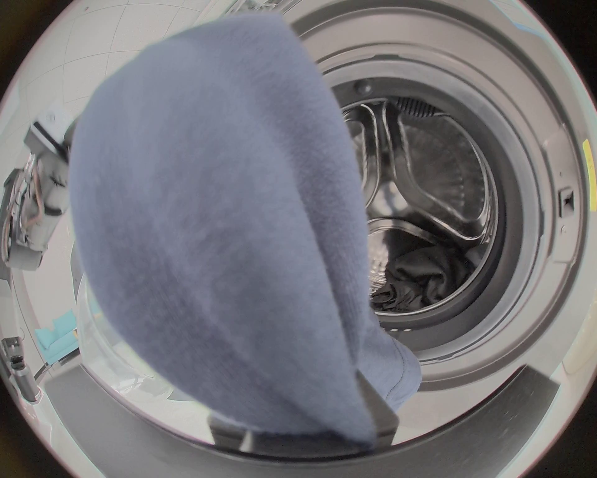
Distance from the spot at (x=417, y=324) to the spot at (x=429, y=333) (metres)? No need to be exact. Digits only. 0.03
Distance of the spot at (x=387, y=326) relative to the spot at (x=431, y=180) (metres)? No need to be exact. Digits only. 0.31
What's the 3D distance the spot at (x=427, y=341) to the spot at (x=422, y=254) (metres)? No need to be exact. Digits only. 0.19
